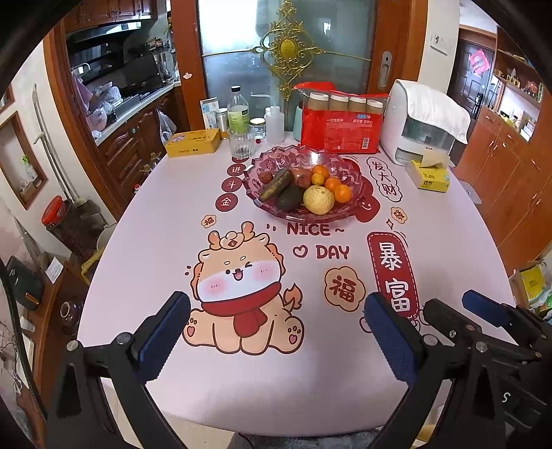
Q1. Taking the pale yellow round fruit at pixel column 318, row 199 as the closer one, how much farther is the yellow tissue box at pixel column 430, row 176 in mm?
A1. Approx. 92 mm.

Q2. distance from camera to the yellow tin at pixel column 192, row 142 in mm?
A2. Approx. 623 mm.

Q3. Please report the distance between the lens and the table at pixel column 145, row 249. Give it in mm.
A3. Approx. 422 mm.

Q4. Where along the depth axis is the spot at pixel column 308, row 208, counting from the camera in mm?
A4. Approx. 448 mm.

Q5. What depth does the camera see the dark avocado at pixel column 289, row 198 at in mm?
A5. Approx. 437 mm.

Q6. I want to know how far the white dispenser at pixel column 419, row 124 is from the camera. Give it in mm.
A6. Approx. 488 mm.

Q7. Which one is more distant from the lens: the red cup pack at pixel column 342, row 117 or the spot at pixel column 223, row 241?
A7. The red cup pack at pixel column 342, row 117.

